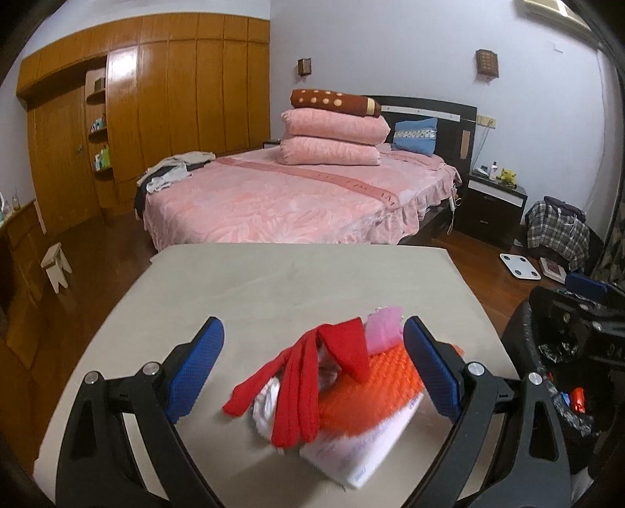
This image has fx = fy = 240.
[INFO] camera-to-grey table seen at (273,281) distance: 36.0 cm
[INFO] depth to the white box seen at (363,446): 13.6 cm
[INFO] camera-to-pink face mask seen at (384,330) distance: 20.3 cm
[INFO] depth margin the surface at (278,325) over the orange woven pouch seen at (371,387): 13.7 cm
